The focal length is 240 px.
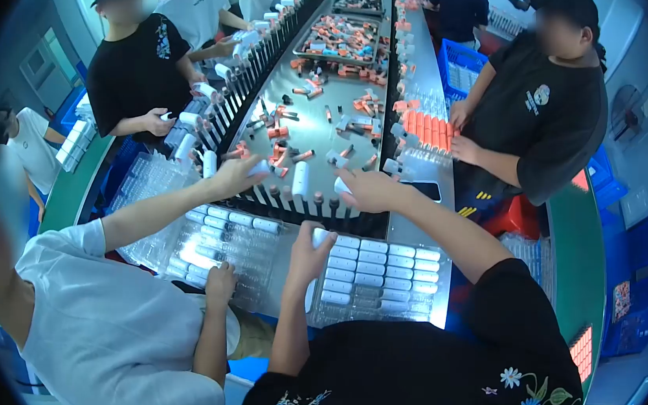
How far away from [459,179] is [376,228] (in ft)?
1.353

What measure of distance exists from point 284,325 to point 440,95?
1100 mm

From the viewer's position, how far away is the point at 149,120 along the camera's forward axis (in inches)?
24.37

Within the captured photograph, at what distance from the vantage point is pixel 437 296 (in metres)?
0.613

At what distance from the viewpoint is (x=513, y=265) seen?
273 mm

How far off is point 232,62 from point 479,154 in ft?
3.656

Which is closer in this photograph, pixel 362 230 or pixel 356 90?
pixel 362 230

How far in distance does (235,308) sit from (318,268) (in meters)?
0.347

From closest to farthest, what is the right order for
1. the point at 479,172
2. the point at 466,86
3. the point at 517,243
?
1. the point at 479,172
2. the point at 517,243
3. the point at 466,86

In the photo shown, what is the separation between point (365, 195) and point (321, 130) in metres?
0.516

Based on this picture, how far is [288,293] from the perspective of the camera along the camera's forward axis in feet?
1.344

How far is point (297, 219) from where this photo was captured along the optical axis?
2.389 ft

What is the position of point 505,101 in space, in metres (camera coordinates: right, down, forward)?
(0.572, -0.317, 0.554)

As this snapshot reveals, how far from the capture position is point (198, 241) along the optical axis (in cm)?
67.6

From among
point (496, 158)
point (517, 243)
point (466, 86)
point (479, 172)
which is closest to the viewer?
point (496, 158)

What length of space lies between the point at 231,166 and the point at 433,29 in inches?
84.53

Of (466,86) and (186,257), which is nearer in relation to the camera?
(186,257)

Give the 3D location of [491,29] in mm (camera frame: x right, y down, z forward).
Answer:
(1069, -1112, 964)

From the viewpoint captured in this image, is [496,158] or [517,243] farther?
[517,243]

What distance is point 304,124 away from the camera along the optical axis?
2.931 ft

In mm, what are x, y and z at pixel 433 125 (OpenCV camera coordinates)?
(430, -303, 851)

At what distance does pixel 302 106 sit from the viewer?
93.2 centimetres

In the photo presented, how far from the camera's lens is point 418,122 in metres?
0.850
